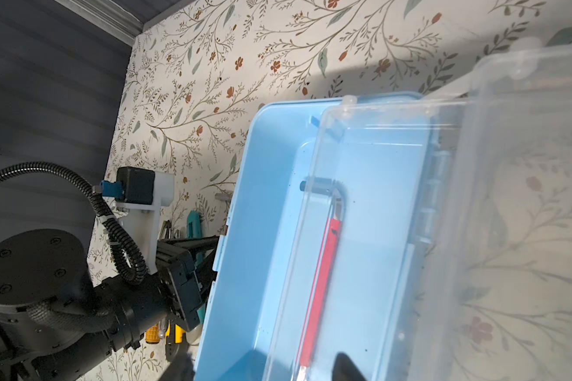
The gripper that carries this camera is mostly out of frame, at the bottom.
Should the end effector go left or right so it's aligned with the lid at (537, 219)? -> Right
how far is the lid at (537, 219) in front of gripper along the direction its pointing
Roughly is fine. -> 99 millimetres
